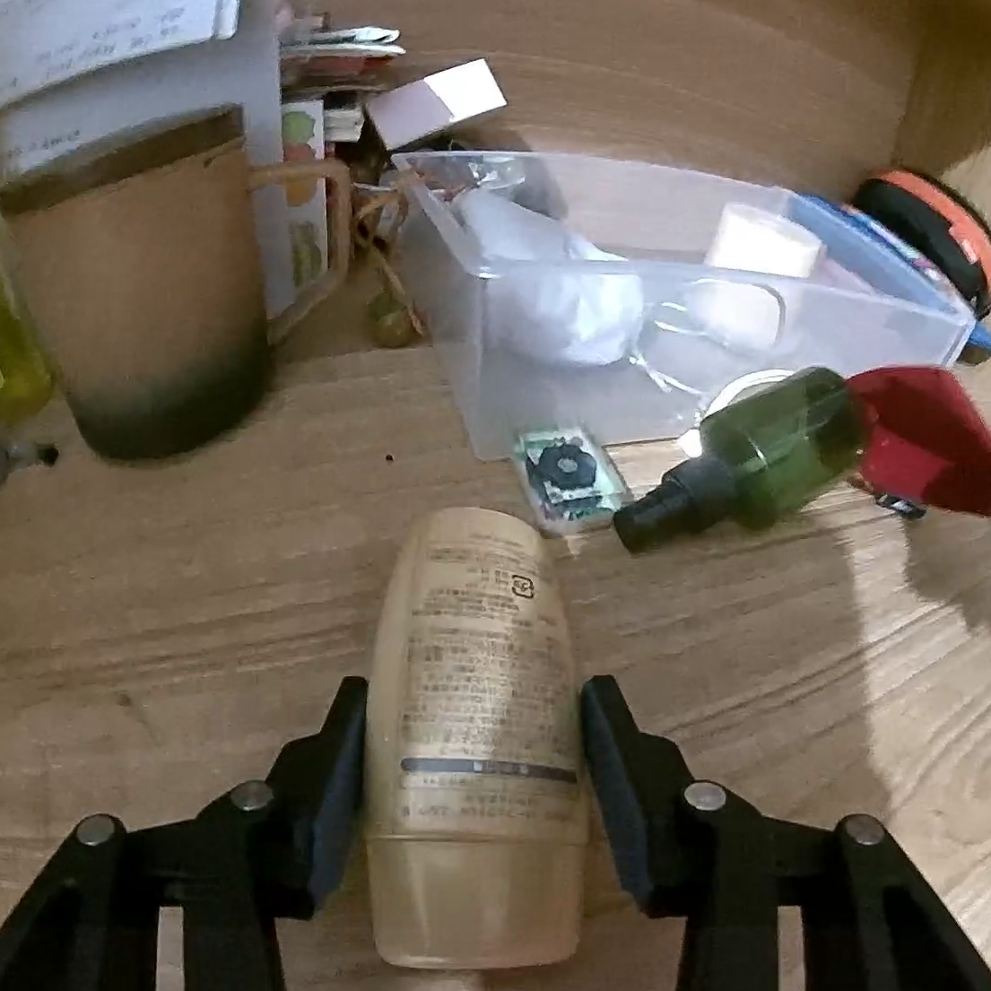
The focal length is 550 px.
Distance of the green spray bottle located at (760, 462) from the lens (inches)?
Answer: 5.9 inches
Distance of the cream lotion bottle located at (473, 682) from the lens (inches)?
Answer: 4.0 inches
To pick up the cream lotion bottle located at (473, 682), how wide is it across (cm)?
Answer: 4.2 centimetres
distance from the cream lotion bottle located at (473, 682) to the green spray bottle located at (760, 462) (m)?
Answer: 0.110 metres
